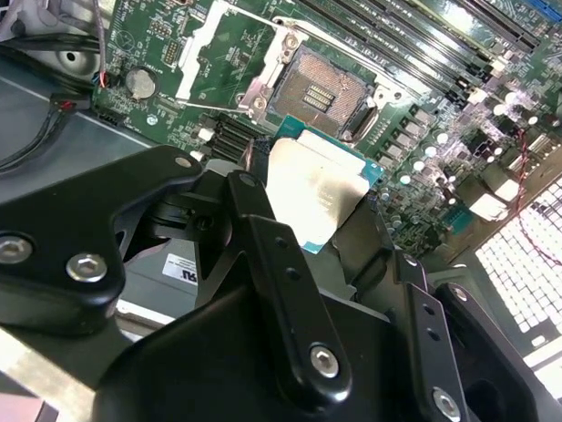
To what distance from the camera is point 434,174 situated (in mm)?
284

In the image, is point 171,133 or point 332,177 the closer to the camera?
point 332,177

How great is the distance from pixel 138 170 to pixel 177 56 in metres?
0.178

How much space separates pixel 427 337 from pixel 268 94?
20.2cm

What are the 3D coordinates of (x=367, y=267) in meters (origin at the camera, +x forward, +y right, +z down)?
(0.131, 0.031, 0.020)

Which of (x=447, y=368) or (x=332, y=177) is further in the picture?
(x=332, y=177)

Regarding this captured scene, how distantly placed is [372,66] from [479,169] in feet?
0.401

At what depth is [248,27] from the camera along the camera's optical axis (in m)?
0.228

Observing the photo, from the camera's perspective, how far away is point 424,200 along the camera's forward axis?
0.299 m

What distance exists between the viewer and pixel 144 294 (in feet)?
0.576

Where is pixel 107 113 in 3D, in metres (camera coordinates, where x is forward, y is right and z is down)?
(0.263, -0.128, -0.072)

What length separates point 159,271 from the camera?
195 millimetres

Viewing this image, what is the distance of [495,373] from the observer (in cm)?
9.2

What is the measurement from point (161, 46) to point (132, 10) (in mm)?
26

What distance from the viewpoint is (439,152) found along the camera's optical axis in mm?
273

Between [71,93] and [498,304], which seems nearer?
[498,304]

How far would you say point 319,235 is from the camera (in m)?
0.161

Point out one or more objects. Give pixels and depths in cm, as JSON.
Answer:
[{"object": "cpu", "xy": [314, 196], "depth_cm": 15.0}]
